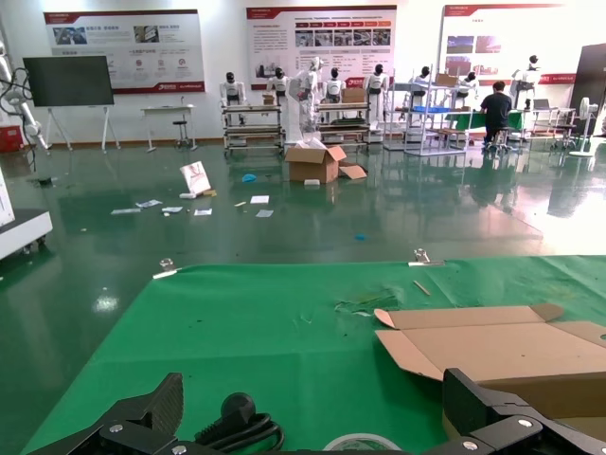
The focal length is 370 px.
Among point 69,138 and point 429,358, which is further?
point 69,138

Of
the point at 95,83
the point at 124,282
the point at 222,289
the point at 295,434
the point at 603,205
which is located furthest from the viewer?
the point at 95,83

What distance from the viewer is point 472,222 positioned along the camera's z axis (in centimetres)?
305.5

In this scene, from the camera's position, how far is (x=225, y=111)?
5.34 meters

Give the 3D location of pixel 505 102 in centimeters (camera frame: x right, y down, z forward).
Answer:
(296.6, -177.8, 533.4)

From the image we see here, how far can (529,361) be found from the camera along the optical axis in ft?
1.50

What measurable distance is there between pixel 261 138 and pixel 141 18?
7.751 ft

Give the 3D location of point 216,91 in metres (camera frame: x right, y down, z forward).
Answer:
(-1.285, -2.050, 5.665)

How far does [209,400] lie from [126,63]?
6084 millimetres

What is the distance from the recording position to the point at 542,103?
5655mm

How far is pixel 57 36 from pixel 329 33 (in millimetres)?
3910

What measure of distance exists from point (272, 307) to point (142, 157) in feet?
17.84

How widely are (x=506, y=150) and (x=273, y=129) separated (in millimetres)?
3479

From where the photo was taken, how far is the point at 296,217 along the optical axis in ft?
10.59

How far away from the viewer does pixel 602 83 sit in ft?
17.47

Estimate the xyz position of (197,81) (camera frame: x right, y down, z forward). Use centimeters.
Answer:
(-154.7, -217.0, 555.5)

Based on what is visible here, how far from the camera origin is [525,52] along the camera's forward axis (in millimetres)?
5536

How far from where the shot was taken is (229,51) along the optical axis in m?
5.46

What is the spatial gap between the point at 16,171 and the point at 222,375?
5663 millimetres

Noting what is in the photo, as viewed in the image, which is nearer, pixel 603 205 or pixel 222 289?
pixel 222 289

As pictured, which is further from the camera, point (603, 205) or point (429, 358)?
point (603, 205)

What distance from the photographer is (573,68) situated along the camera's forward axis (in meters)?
5.54

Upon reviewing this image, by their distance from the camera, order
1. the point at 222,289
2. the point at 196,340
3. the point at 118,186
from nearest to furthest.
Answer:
the point at 196,340
the point at 222,289
the point at 118,186
